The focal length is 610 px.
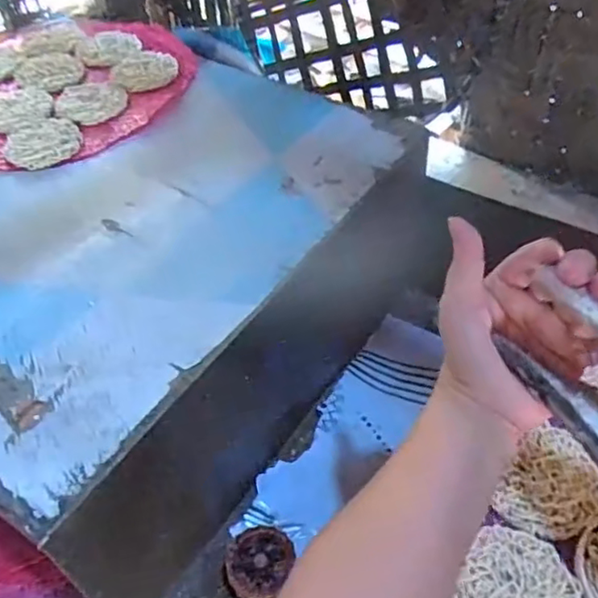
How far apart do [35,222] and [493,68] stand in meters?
0.57

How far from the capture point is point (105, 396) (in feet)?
1.44

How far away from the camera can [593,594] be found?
0.36 metres

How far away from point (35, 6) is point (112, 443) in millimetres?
890

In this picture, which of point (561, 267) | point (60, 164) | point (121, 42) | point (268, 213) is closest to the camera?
point (561, 267)

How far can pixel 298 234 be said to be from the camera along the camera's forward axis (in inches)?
21.76

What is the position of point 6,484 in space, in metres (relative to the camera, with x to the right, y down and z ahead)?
(-0.187, 0.119, 0.393)

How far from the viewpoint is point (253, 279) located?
52.0cm

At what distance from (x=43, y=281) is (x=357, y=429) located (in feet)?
1.20

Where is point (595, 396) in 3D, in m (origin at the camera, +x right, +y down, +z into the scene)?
(0.166, 0.055, 0.344)

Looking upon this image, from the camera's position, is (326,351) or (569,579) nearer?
(569,579)

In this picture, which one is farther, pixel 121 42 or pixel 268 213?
pixel 121 42

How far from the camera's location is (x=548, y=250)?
320mm

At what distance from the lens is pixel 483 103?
82.2cm

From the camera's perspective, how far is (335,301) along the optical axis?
737 millimetres

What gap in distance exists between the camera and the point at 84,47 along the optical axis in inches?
30.68

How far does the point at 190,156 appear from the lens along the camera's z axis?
0.63m

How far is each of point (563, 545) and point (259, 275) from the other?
300 mm

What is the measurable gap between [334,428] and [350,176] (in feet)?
0.90

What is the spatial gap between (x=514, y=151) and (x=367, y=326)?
0.32 metres

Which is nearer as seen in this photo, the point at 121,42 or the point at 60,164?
the point at 60,164

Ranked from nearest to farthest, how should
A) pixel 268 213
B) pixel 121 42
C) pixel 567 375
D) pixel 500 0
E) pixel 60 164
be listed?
pixel 567 375
pixel 268 213
pixel 60 164
pixel 500 0
pixel 121 42

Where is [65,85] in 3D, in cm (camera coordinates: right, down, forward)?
(-27.7, -25.3, 72.8)
